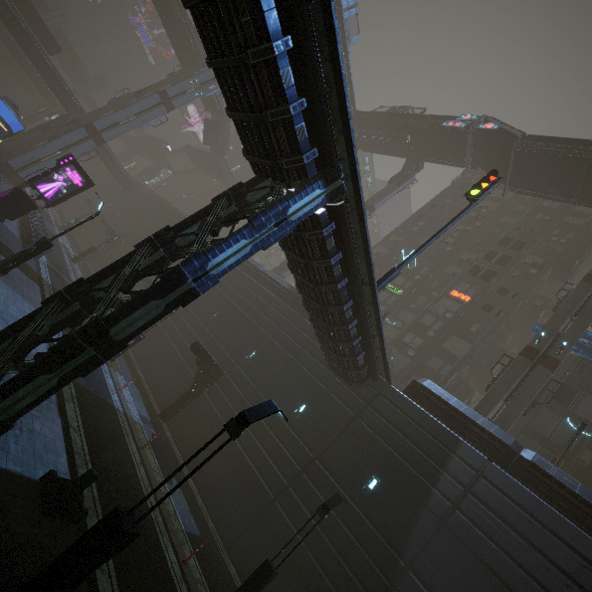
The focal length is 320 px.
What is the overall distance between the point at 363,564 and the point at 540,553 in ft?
22.9

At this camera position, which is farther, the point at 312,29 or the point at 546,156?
the point at 546,156

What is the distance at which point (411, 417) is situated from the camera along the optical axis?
17.0 metres

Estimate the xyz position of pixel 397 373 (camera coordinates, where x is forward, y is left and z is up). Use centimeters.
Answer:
(2971, -961, -734)

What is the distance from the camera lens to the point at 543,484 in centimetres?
1399

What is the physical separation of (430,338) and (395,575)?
71.4 feet

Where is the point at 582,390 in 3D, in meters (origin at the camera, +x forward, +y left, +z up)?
(24.00, -22.21, -7.32)

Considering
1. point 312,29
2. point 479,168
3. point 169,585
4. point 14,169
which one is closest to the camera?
point 312,29

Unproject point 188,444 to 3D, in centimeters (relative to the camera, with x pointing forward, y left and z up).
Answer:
(1993, 670, -928)

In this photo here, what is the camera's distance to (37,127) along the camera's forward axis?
1816 inches

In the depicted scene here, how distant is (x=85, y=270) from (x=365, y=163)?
65.0m

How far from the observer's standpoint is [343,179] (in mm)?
10894

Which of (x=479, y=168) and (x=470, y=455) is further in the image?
(x=479, y=168)

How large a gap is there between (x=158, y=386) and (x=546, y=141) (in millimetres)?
39182

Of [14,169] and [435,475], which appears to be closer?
[435,475]

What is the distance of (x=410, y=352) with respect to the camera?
3061 centimetres

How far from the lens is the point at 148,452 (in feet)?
51.1

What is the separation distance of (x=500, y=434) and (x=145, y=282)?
2844cm

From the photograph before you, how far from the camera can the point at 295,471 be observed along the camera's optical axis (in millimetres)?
16782

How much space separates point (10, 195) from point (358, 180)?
22938mm

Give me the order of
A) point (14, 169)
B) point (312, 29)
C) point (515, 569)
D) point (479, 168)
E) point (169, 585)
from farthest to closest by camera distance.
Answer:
point (479, 168) → point (14, 169) → point (515, 569) → point (169, 585) → point (312, 29)

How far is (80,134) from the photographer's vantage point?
3501 cm

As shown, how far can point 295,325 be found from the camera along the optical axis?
24.3 meters
